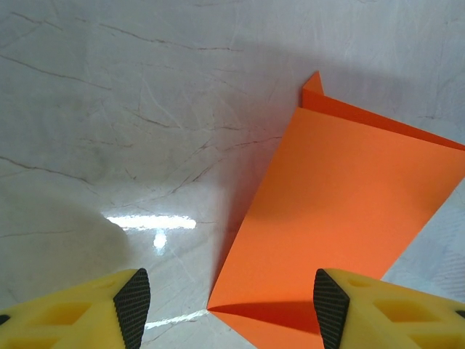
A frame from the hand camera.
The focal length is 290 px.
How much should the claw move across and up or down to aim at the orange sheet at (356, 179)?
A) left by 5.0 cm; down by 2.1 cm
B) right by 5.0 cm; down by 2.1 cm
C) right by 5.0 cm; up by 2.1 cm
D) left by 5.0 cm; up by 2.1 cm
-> C
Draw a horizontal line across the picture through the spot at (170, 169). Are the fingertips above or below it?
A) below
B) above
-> A
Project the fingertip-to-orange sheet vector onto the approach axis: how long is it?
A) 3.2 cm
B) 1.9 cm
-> A
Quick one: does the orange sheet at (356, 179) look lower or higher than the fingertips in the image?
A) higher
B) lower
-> A
